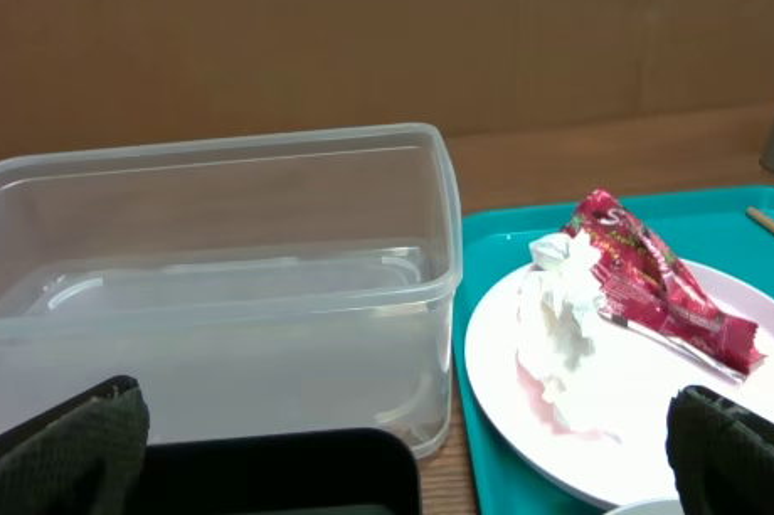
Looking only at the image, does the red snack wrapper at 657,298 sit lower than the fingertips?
no
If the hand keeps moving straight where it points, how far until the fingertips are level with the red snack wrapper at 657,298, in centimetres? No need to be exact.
20
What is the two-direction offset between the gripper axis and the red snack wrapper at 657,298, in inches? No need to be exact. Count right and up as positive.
[+6, -4]
